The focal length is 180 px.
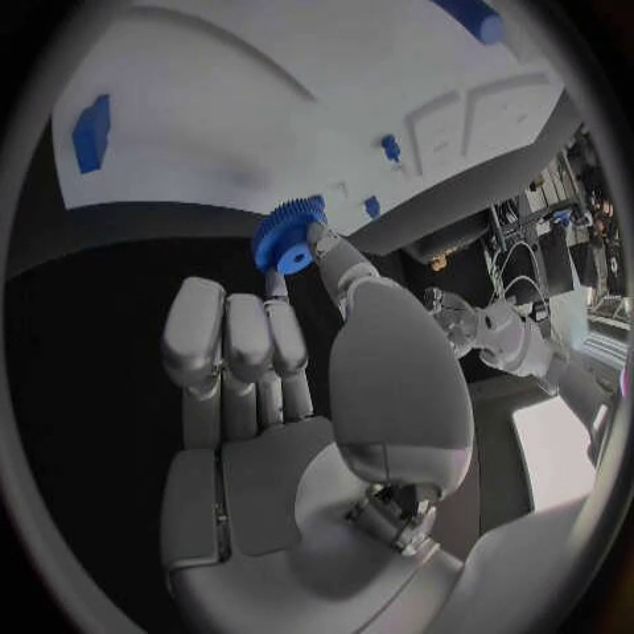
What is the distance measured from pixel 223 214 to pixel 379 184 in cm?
19.1

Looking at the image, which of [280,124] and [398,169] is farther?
[398,169]

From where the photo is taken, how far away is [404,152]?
145mm

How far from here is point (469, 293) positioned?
202.6cm

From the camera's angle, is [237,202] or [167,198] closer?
[167,198]

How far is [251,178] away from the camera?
13.3 cm

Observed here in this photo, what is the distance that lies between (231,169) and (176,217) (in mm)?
74

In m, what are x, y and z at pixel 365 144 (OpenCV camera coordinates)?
(0.049, -0.126, 0.130)

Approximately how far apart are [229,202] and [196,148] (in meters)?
0.066

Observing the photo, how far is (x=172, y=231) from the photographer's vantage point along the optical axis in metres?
0.151

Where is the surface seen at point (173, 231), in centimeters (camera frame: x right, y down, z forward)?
(-14.9, -7.4, 15.1)

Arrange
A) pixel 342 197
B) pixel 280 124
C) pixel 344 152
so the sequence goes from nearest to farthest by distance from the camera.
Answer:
pixel 280 124, pixel 344 152, pixel 342 197

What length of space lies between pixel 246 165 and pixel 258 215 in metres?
0.076

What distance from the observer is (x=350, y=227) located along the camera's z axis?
0.313m

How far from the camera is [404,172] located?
16.9 cm

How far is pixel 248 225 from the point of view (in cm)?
20.4

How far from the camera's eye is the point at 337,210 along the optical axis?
0.236 meters

